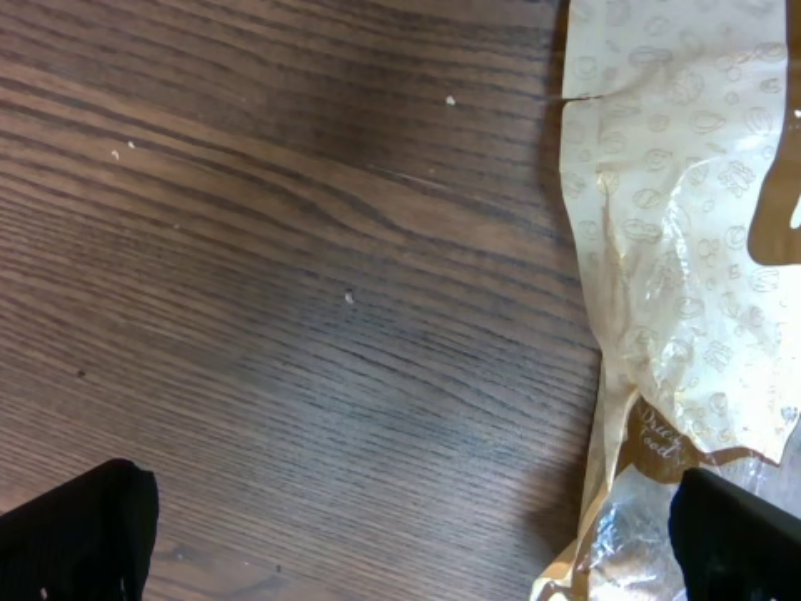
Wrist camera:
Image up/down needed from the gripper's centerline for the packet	Up.
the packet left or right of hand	Right.
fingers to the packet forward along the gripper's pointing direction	5 cm.
